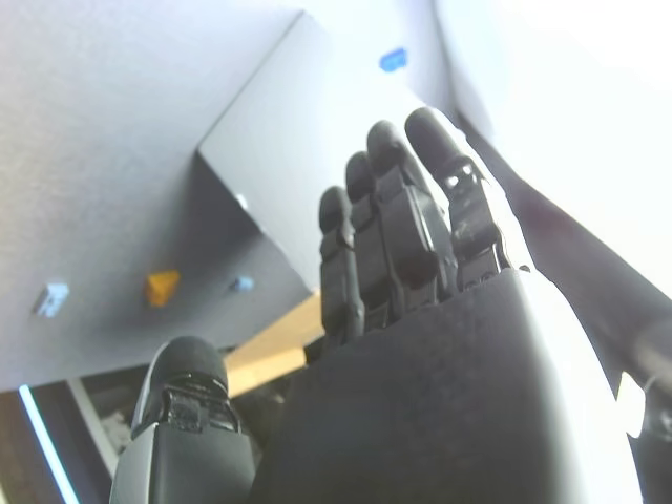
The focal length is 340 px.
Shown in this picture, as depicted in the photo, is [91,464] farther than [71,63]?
Yes

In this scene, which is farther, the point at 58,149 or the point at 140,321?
the point at 140,321

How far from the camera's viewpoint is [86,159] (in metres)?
0.239

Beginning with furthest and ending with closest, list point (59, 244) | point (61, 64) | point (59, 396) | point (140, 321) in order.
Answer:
point (59, 396) → point (140, 321) → point (59, 244) → point (61, 64)

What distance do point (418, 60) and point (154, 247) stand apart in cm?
34.8

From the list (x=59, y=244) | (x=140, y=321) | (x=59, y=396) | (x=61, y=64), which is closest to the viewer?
(x=61, y=64)

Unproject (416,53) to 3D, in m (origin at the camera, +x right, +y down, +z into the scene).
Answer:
(0.062, -0.236, 0.379)

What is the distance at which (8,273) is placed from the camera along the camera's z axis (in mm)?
263

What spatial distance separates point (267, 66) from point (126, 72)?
9.8cm

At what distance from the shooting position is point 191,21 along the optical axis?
0.714ft

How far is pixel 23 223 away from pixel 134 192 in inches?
2.99

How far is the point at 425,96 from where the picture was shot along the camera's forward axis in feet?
1.477

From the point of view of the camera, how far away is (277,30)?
26.0 cm

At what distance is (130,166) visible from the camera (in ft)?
0.868

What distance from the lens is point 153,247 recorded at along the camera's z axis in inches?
13.56

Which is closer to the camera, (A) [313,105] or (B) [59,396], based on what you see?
(A) [313,105]

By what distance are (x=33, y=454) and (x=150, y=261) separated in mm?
430

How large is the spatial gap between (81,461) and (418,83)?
764 mm

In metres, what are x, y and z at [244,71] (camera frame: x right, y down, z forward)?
(-0.089, -0.152, 0.267)

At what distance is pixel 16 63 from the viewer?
0.578ft

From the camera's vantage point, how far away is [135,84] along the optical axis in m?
0.224

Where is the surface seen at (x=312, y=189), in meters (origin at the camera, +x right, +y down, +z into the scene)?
(-0.033, -0.056, 0.244)

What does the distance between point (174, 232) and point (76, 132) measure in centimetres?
13.7
